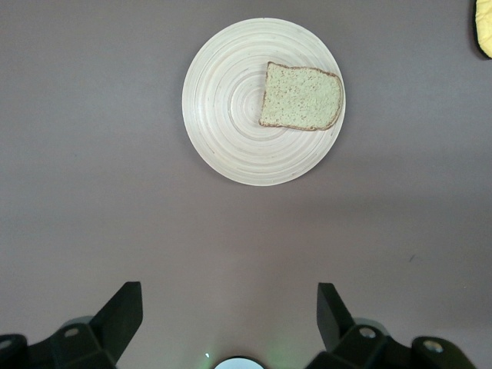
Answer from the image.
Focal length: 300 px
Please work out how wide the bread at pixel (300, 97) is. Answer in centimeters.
14.1 centimeters

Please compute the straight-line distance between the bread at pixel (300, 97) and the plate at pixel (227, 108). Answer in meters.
0.141 meters

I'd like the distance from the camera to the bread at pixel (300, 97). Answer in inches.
21.3 inches

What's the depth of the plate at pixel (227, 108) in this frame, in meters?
0.581 meters

